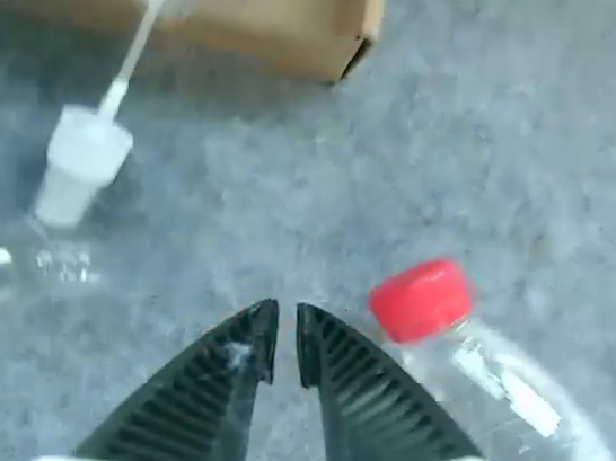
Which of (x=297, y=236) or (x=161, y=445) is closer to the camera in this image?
(x=161, y=445)

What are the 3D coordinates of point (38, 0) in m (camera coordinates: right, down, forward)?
(-0.100, -0.086, 0.191)

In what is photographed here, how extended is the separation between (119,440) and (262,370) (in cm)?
3.3

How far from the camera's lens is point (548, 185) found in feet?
0.713

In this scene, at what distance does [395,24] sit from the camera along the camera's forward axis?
8.53 inches

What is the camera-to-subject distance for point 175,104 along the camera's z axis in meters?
0.195

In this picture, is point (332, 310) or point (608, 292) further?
point (608, 292)

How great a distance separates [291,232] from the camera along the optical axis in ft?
0.642

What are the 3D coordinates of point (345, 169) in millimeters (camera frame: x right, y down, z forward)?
(15, -24, 203)

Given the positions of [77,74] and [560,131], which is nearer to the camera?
[77,74]

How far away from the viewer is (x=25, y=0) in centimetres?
19.1

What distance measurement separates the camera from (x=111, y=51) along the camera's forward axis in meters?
0.196

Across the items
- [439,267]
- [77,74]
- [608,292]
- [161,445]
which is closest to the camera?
[161,445]

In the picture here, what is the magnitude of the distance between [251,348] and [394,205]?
11.3cm

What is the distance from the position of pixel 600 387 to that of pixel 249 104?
0.184m

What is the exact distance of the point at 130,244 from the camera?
186mm

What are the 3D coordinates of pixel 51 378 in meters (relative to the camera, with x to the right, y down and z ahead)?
(-0.086, 0.050, 0.175)

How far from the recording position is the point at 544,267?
0.212 metres

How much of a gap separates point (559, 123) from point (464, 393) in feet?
0.409

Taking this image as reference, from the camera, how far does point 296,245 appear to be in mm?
195

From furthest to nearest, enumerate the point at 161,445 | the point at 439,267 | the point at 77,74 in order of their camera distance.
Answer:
the point at 77,74 → the point at 439,267 → the point at 161,445

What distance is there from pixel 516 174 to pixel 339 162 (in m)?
0.078
